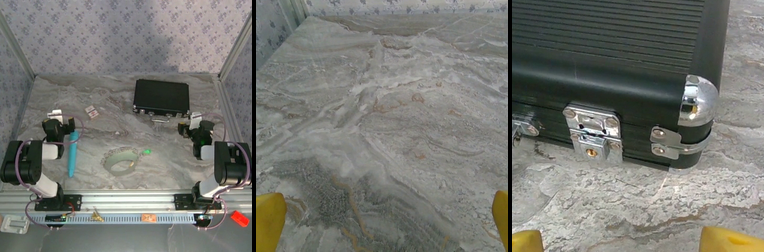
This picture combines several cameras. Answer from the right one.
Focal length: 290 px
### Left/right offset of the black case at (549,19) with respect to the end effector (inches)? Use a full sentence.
With respect to the gripper tips, the lateral displacement of the black case at (549,19) is 1.4 in left.

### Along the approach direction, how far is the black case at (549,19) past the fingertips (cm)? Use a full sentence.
Along the gripper's pointing direction, the black case at (549,19) lies ahead of the fingertips by 9.5 cm.

